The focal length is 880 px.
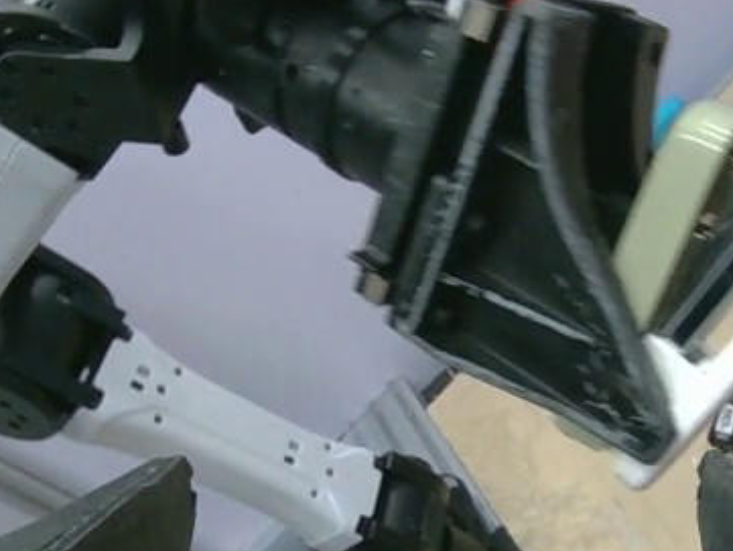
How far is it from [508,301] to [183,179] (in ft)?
1.917

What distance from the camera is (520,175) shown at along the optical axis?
235 mm

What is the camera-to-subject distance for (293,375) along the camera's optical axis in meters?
0.891

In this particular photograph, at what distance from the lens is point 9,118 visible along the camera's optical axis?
334mm

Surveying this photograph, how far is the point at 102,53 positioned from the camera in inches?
11.62

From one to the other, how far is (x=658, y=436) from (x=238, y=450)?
356 mm

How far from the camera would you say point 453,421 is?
2.697 ft

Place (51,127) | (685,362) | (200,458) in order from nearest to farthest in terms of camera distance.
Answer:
(685,362), (51,127), (200,458)

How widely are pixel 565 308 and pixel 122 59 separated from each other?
0.522ft

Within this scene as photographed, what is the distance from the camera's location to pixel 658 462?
0.767ft

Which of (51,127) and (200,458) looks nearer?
(51,127)

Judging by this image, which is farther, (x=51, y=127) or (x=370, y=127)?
(x=51, y=127)

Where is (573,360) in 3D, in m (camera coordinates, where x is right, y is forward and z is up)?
(0.058, 0.241, -0.024)

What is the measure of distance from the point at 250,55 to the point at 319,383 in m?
0.638

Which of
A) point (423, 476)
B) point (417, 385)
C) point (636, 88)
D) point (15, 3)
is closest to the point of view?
point (636, 88)

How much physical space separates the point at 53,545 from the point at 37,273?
429 mm

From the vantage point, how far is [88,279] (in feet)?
1.727

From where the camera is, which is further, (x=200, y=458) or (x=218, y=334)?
(x=218, y=334)

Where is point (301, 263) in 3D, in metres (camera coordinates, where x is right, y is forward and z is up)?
(-0.059, 0.848, 0.010)

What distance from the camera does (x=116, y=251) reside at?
797 millimetres

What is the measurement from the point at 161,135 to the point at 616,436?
181 mm

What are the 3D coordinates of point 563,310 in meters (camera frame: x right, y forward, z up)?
(0.054, 0.240, -0.010)

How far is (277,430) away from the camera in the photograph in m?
0.565
